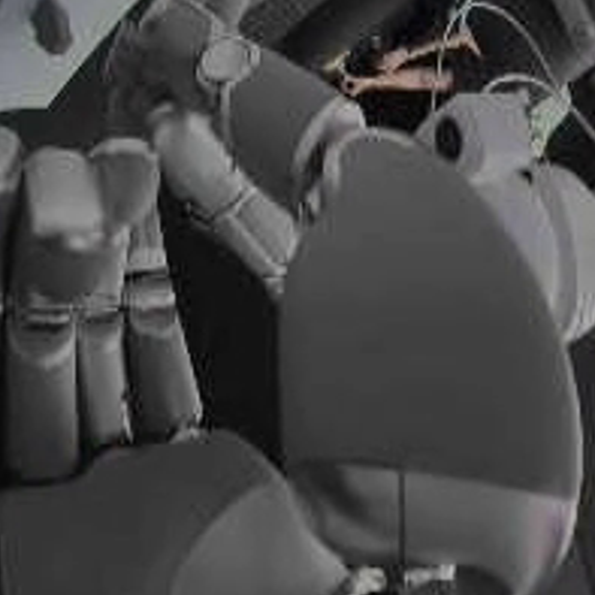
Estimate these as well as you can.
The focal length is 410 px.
> i need the depth for the surface at (43, 55)
Report lengths in cm. Leave out the unit.
19.8
> Depth ordering question: the surface at (83, 46) in front of the surface at (70, 134) relative to the camera? Write 1 for yes and 0 for no.
1
> How far away from the viewer does the surface at (25, 107) sit, in cm? Leave out the unit.
23.3
> Give me the range from the camera to the surface at (557, 7). Report lengths in cm. Leave out the unit.
86.5
> Taking depth into account, what's the distance between the surface at (43, 55) and the surface at (83, 46), in cm? Leave out the unit.
3.4
